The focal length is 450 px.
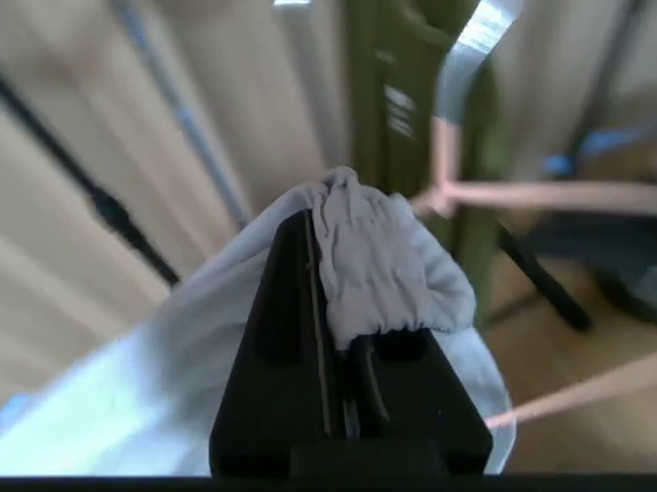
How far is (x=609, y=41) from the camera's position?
0.934 metres

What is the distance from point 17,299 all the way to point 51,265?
5.04 inches

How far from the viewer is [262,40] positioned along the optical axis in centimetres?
60.7

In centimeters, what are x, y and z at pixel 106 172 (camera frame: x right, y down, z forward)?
(-36.3, -11.9, 68.7)

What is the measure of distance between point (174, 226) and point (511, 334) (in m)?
0.877

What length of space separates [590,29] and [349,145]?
0.510 m

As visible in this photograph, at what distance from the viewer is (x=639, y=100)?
1.149 meters

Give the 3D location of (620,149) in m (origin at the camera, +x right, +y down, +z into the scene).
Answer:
(0.833, -0.277, 1.334)

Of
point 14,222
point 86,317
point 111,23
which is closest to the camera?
point 111,23

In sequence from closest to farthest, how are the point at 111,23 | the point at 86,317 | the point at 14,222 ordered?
1. the point at 111,23
2. the point at 14,222
3. the point at 86,317

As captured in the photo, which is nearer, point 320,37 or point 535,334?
point 320,37

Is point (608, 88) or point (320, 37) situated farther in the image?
point (608, 88)

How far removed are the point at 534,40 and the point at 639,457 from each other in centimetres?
91.5

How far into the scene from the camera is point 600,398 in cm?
108.3

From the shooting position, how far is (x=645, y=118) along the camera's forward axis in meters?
1.227

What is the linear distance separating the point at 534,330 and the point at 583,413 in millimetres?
213

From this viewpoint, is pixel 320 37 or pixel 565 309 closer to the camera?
pixel 320 37

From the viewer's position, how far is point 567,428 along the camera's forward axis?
1056mm

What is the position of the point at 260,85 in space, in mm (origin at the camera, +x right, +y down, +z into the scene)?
(-105, -246, 668)

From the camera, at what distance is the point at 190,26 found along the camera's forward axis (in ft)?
1.825

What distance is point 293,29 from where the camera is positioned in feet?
2.040

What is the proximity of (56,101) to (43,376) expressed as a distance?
911 mm

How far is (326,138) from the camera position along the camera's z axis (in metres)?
0.825
